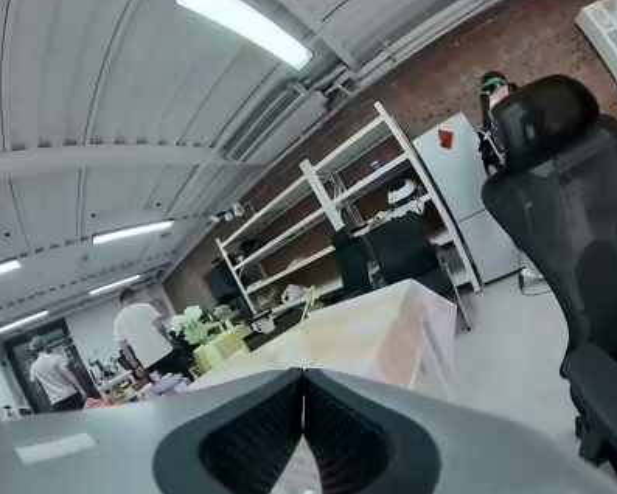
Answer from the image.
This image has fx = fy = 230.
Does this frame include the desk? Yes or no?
Yes
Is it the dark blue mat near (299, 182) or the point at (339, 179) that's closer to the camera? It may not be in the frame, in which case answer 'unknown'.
unknown
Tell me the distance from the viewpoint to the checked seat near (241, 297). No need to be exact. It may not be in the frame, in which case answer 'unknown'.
unknown
